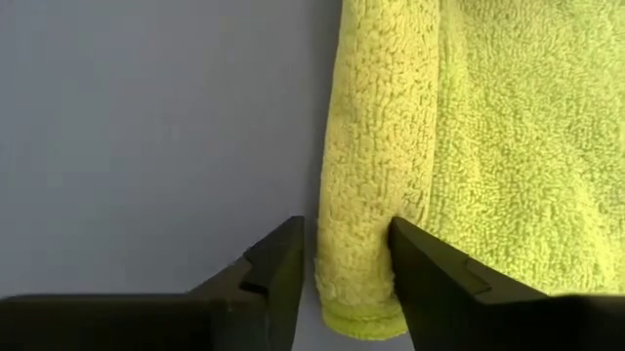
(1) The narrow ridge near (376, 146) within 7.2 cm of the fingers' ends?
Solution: Yep
